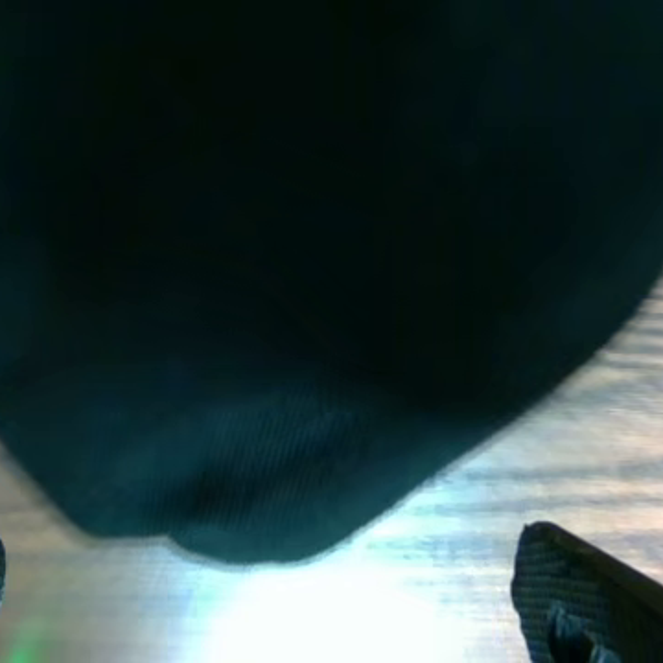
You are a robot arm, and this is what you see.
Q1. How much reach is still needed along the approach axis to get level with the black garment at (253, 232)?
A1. Around 16mm

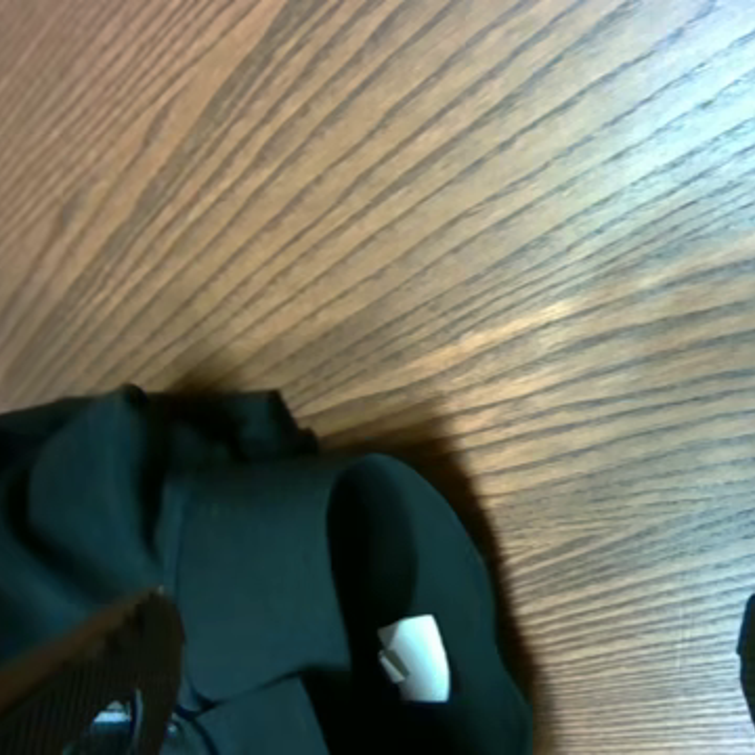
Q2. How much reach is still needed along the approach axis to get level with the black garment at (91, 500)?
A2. Around 115mm

